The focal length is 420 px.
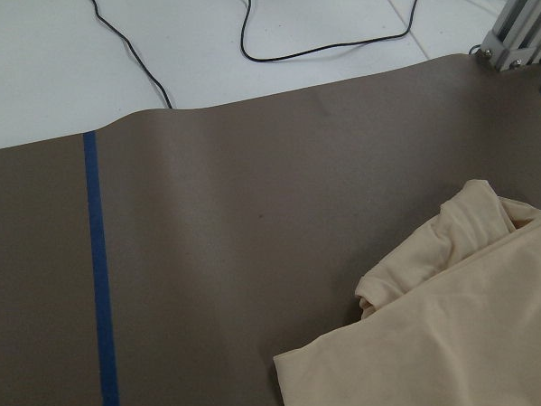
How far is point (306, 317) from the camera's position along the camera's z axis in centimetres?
27.9

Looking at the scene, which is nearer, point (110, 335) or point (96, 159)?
point (110, 335)

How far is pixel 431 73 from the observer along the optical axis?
1.285 ft

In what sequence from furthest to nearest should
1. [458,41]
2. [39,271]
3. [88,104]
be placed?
1. [458,41]
2. [88,104]
3. [39,271]

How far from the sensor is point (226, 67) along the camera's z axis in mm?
545

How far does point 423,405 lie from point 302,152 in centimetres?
19.9

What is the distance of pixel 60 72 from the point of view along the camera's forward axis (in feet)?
1.755

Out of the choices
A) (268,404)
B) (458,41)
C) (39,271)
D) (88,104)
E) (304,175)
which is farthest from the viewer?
(458,41)

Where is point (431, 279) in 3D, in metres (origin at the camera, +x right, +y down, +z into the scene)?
(0.110, 0.052, 0.288)

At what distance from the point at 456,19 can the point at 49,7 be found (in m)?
0.585

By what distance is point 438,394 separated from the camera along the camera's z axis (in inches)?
10.06

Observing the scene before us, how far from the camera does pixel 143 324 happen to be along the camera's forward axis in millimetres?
274

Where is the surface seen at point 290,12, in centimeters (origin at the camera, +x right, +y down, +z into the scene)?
(2.8, -27.4, 60.4)

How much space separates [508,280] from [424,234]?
0.216 ft

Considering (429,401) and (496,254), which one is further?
(496,254)

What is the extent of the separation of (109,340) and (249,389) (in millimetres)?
95

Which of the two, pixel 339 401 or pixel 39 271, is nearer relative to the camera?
pixel 339 401

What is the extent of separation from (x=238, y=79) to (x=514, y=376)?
426mm

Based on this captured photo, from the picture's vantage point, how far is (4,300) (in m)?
0.280

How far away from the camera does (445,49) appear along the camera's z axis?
0.570 m

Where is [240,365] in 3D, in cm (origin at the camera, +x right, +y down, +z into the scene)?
(-1.9, 10.2, 26.2)

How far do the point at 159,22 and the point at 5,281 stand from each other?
431 mm

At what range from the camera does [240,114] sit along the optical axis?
1.197ft
